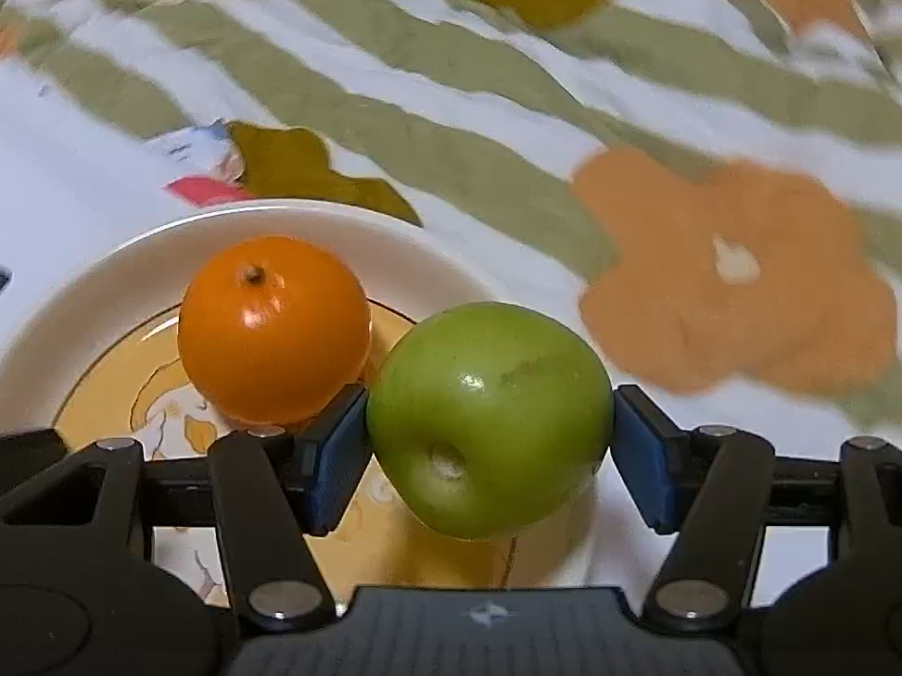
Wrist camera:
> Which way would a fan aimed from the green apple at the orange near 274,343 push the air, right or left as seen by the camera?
left
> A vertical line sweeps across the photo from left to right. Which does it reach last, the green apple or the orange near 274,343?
the green apple
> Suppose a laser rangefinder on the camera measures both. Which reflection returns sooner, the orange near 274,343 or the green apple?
the green apple
